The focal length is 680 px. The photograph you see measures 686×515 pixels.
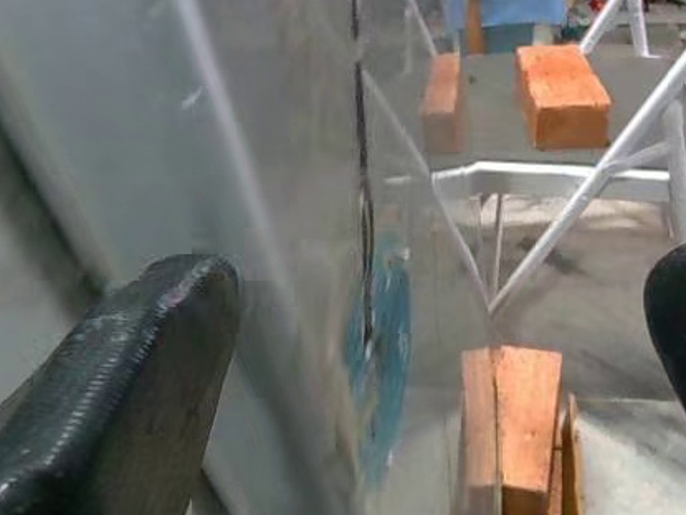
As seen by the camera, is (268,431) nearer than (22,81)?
No

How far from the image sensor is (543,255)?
87.3cm

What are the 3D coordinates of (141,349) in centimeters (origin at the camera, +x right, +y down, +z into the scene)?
(-2.1, 0.9, 7.2)

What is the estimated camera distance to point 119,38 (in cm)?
9.0

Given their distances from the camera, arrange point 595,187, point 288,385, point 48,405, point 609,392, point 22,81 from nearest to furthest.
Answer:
point 48,405 < point 22,81 < point 288,385 < point 595,187 < point 609,392

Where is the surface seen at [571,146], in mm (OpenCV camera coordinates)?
(290, -142, 831)

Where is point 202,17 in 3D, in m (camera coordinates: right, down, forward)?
(-0.019, -0.034, 0.096)

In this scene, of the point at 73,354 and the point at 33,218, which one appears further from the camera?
the point at 33,218

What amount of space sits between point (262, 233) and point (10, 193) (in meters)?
0.04

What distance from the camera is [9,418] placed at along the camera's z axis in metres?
0.07

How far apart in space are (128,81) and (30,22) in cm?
1.3

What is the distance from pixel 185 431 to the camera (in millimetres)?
81

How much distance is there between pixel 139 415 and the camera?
0.07 m

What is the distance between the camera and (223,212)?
4.19 inches

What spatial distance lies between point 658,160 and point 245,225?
0.78 meters

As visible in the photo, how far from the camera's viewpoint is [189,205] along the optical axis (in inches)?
4.06

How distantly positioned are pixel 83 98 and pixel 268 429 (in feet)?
0.23

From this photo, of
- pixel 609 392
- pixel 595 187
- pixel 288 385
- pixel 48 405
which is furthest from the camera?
pixel 609 392

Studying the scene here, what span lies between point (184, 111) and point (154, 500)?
54 millimetres

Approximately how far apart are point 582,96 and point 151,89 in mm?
819

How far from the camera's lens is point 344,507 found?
164 millimetres

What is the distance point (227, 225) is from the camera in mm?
107
